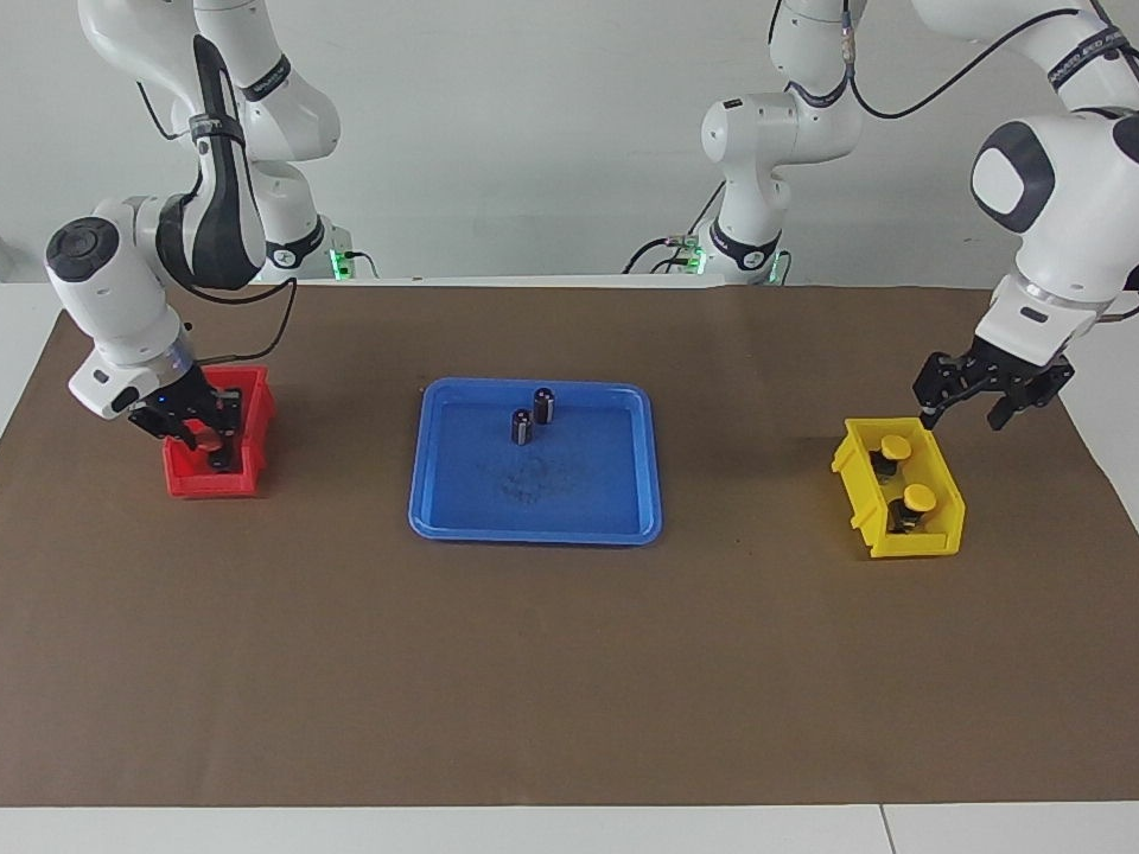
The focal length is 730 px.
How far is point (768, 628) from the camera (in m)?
0.902
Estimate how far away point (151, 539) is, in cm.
95.6
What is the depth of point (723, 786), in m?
0.793
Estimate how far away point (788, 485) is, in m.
1.018
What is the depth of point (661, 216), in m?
1.929
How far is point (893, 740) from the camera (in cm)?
82.4
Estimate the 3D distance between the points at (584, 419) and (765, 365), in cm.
30.8
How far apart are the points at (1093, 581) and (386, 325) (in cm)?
105.9
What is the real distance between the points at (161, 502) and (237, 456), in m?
0.123
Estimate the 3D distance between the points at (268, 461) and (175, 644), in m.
0.265
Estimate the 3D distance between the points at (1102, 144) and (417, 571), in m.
0.810
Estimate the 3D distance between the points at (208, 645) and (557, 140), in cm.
135.7
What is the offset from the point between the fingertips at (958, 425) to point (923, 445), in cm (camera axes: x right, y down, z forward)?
5.0, 2.7, 16.0
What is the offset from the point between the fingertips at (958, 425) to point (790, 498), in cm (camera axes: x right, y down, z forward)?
-12.7, 10.1, 17.2
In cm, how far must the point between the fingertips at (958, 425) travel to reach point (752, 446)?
27.8
